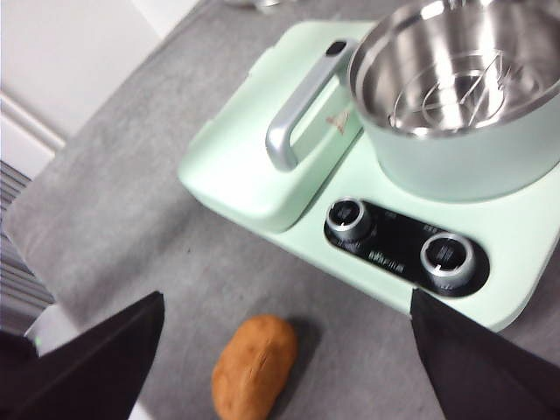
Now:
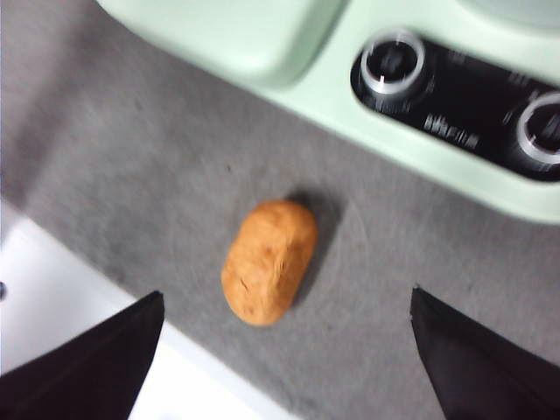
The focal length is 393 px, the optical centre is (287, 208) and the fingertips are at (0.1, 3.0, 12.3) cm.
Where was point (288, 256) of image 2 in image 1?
[267, 355]
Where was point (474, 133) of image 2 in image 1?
[401, 262]
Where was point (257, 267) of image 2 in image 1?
[240, 362]
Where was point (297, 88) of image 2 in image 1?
[288, 232]
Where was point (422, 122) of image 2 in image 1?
[367, 254]
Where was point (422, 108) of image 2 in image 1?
[368, 246]
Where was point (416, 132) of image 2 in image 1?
[363, 261]
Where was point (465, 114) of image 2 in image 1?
[396, 249]
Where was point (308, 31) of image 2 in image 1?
[296, 196]
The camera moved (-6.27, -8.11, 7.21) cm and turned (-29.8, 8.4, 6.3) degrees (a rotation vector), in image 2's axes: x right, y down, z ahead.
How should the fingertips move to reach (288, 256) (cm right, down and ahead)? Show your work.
Match in image 1: (267, 355)
Lens distortion: small
With the camera's turn undone = (267, 355) rotated by (29.8, -8.4, -6.3) degrees = (214, 149)
Parallax in y = 149 - 256 = -107 px
Pixels from centre = 149 - 208 = -59 px
Depth = (focal length * move down - pixels from centre * move ahead) / parallax = (393 * (-8.11) - (-59) * 7.21) / (-107) = (-3187.23 - (-425.39)) / (-107) = -2761.84 / (-107) = 25.8 cm
Right of the camera = (x - centre x) * depth / focal length = (288 - 287) * 25.8 / 393 = 0.1 cm
Down from the camera = (y - centre y) * depth / focal length = (256 - 208) * 25.8 / 393 = 3.2 cm
Offset = (right, down, depth) - fingertips = (0.1, 3.2, 25.8) - (0.1, 3.0, 12.3) = (0.0, 0.2, 13.5) cm
Between the fingers? no
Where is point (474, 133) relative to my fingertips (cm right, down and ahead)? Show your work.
Match in image 1: (401, 262)
Lens distortion: small
With the camera's turn undone = (401, 262) rotated by (29.8, -8.4, -6.3) degrees = (339, 40)
Parallax in x = 339 - 474 = -135 px
Pixels from centre = 339 - 287 = 52 px
Depth = (focal length * move right - pixels from centre * move ahead) / parallax = (393 * (-6.27) - 52 * 7.21) / (-135) = (-2464.11 - 374.92) / (-135) = -2839.03 / (-135) = 21.0 cm
Right of the camera = (x - centre x) * depth / focal length = (474 - 287) * 21.0 / 393 = 10.0 cm
Down from the camera = (y - centre y) * depth / focal length = (133 - 208) * 21.0 / 393 = -4.0 cm
Offset = (right, down, depth) - fingertips = (10.0, -4.0, 21.0) - (0.1, 3.0, 12.3) = (9.9, -7.0, 8.7) cm
Between the fingers? no
